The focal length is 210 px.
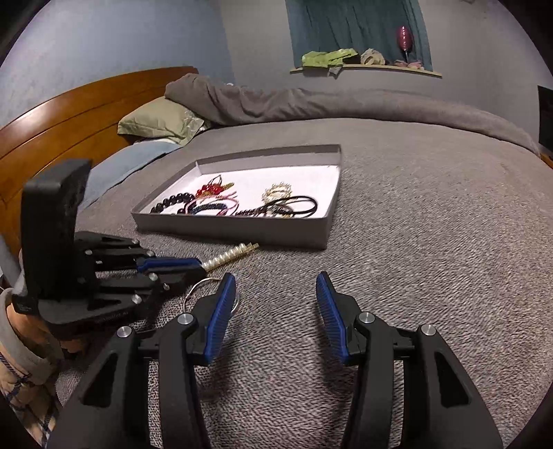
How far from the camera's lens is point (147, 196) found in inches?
12.57

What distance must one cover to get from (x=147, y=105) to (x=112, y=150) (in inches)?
12.19

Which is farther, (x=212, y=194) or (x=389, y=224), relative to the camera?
(x=212, y=194)

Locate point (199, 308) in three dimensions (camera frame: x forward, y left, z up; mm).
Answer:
(85, 32, -36)

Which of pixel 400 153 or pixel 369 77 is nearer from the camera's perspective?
pixel 400 153

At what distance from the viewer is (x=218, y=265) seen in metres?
0.192

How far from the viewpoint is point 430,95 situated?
142.8cm

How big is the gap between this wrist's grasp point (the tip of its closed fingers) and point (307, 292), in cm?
3.3

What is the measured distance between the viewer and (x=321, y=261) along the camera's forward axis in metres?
0.175

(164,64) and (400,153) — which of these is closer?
(400,153)

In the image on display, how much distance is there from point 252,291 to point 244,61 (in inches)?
101.52

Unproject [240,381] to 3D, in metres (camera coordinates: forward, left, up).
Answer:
(0.103, 0.020, -0.094)

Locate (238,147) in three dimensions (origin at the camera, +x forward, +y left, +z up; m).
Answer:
(0.587, 0.102, 0.232)

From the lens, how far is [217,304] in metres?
0.090

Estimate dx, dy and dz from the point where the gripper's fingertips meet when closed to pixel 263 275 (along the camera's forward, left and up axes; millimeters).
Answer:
(45, 9, -4)

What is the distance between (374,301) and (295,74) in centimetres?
239.1

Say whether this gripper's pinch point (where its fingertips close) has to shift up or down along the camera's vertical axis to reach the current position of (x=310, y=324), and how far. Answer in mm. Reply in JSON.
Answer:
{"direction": "down", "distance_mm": 27}

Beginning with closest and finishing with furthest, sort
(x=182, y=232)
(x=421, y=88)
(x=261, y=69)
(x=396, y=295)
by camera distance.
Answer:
1. (x=396, y=295)
2. (x=182, y=232)
3. (x=421, y=88)
4. (x=261, y=69)

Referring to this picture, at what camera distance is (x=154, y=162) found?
698 mm

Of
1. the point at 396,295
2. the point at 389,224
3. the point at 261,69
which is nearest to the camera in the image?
the point at 396,295

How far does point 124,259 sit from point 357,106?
841 millimetres

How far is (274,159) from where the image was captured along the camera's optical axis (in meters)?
0.355

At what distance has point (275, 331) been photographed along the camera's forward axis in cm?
12.8

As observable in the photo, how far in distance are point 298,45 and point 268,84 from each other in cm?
57.6

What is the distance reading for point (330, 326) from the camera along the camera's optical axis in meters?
0.085

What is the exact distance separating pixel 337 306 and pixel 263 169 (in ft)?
1.036

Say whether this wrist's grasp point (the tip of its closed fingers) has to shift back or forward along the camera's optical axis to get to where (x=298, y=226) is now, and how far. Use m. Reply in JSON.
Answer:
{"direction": "forward", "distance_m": 0.049}
